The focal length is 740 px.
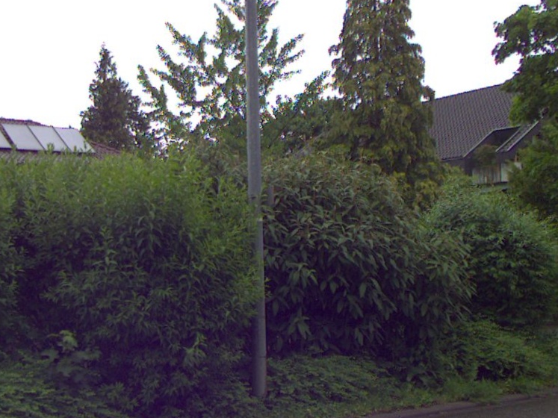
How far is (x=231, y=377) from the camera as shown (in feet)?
25.4

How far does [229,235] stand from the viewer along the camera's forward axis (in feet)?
24.4

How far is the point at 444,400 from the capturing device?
9.05 metres

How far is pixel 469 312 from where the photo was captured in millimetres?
11192

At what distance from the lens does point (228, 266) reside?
7.34 metres

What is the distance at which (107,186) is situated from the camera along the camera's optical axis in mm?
6806

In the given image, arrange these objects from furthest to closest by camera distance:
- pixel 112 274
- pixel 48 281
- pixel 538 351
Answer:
pixel 538 351 > pixel 48 281 > pixel 112 274

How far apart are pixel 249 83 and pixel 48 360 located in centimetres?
348

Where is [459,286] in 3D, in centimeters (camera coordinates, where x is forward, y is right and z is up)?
(1012, 226, -97)

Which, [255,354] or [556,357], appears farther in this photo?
[556,357]

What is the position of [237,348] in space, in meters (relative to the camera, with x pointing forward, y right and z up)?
(7.61, -0.44, -1.38)

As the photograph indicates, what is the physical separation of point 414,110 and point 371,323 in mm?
16171

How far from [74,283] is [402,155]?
1896cm

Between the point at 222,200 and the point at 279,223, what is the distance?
94cm

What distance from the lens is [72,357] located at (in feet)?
20.8

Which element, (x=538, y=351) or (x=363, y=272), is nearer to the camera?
(x=363, y=272)

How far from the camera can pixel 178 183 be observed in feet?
22.9

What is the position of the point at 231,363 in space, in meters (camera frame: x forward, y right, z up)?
(8.12, -0.53, -1.65)

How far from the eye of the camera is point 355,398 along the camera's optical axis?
8.40m

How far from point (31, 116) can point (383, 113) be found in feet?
53.2

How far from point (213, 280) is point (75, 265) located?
1.36m

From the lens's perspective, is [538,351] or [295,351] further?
[538,351]

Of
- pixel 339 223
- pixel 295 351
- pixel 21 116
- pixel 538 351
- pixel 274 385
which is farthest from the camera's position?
pixel 21 116
